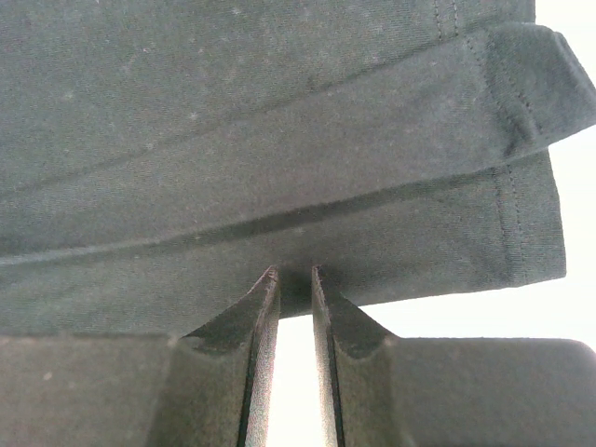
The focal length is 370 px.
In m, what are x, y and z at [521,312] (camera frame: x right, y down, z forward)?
(0.100, 0.038, 0.163)

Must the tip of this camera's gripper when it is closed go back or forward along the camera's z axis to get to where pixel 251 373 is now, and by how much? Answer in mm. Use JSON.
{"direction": "back", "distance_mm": 70}

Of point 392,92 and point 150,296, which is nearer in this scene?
point 392,92

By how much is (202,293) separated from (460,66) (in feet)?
0.447

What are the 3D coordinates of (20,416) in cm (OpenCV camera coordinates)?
(-2.3, 1.6, 3.0)

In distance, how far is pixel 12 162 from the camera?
160 millimetres

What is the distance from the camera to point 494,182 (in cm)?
13.2

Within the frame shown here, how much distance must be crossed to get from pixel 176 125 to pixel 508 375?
143 millimetres

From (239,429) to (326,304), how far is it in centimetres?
4.4

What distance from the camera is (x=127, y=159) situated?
0.152m

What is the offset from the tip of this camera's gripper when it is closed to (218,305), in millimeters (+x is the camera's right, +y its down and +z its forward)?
(-35, 17, 18)

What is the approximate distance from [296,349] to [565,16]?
0.170 metres

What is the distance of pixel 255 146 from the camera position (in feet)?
0.464

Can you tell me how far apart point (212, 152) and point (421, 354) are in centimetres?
12.7

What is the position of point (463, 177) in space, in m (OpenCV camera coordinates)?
(0.060, -0.018, 0.133)

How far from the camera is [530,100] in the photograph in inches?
4.66

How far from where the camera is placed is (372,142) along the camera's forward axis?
0.436 ft

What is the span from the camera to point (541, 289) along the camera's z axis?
0.157m

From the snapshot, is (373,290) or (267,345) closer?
(267,345)

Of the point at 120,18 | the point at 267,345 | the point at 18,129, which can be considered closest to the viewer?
the point at 267,345

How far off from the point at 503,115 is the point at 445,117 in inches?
0.72

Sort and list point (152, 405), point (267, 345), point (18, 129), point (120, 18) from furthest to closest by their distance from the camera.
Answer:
point (18, 129) → point (120, 18) → point (267, 345) → point (152, 405)

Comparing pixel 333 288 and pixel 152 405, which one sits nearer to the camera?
pixel 152 405

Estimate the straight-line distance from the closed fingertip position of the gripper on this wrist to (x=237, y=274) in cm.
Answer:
2.8

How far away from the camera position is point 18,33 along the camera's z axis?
14.0cm

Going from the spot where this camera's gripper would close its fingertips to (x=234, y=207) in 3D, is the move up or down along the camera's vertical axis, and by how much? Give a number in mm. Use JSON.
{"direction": "up", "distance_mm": 27}

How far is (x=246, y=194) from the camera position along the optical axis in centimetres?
14.6
